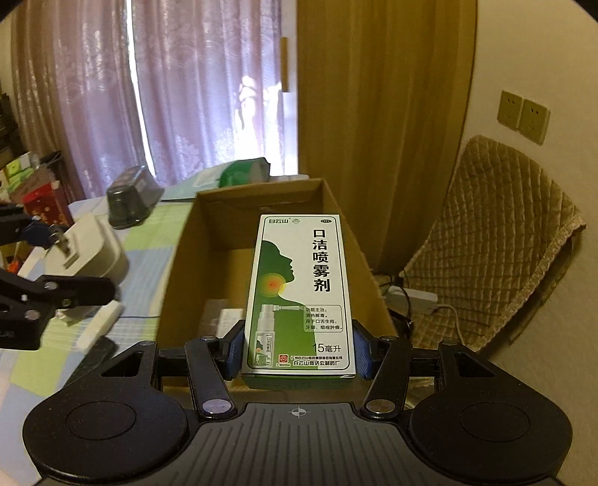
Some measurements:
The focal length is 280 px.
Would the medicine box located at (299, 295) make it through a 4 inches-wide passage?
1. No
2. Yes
2.

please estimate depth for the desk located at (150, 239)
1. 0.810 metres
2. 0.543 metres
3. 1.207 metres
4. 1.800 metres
2.

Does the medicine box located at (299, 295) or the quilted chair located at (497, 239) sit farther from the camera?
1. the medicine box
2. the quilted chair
2.

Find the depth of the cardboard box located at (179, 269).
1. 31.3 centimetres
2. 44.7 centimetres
1.

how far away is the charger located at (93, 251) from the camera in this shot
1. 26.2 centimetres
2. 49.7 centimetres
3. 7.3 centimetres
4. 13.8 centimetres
4.

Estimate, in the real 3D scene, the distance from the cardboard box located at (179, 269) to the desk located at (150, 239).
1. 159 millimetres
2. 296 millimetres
2.

